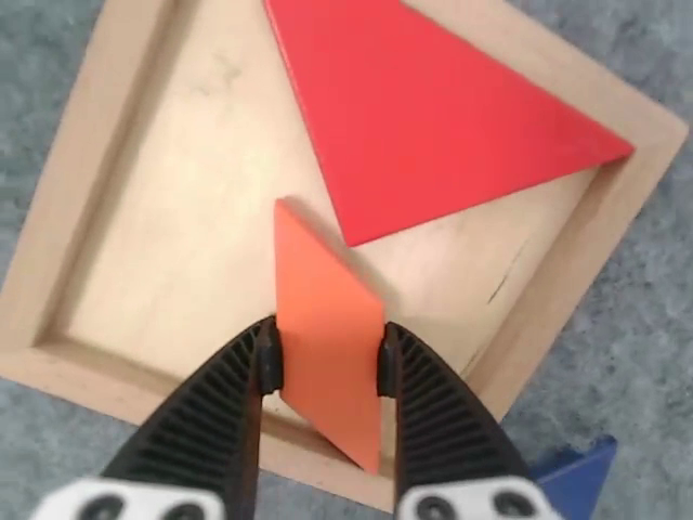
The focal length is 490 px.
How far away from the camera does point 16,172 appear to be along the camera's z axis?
11.2 cm

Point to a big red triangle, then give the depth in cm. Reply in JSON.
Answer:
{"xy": [423, 107], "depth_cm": 10.7}

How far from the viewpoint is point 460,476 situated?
7.8cm

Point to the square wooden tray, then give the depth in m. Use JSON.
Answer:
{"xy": [97, 207], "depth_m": 0.113}

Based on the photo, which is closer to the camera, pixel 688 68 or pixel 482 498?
pixel 482 498

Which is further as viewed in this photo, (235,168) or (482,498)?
(235,168)

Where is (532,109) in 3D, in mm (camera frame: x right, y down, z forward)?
(42, -32, 109)

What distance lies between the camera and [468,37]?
0.104 metres

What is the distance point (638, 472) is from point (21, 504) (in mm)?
180

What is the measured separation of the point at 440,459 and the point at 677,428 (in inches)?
4.40

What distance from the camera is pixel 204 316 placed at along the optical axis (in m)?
0.123

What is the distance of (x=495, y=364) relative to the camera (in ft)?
0.416

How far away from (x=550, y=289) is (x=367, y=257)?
4.6cm

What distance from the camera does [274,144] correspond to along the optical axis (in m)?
0.113

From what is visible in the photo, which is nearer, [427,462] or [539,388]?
[427,462]

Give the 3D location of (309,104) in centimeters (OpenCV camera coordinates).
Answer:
(-0.7, -3.2, 10.4)

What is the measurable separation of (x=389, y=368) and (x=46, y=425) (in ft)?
0.296

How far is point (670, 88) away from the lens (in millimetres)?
120

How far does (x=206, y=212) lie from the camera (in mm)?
116
